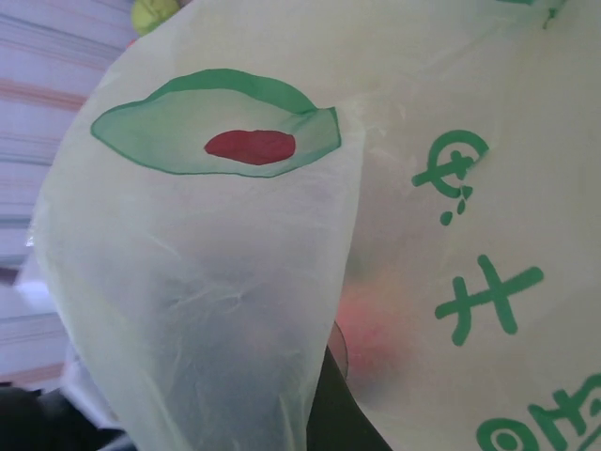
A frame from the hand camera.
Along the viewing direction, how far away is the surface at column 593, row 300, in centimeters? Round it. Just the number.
18
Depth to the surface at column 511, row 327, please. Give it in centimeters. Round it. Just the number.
19
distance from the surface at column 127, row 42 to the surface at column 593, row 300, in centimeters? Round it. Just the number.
82
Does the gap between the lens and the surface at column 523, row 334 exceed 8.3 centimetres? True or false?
true
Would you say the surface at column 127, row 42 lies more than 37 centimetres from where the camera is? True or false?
true
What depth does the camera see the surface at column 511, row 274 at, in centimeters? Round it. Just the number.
20
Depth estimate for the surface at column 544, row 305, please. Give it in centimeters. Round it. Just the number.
19
